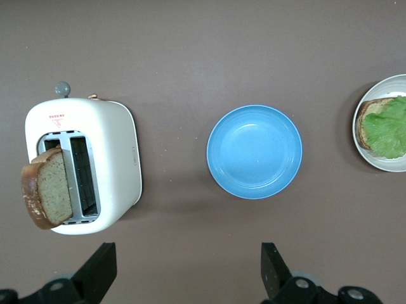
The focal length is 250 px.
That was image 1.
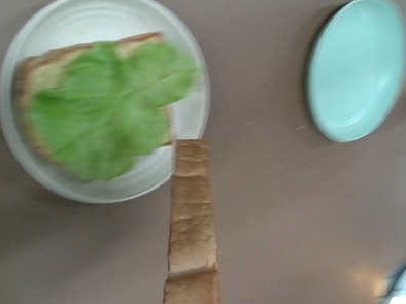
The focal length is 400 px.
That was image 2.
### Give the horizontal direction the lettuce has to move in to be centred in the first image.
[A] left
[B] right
[A]

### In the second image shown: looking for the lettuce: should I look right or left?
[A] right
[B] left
[B]

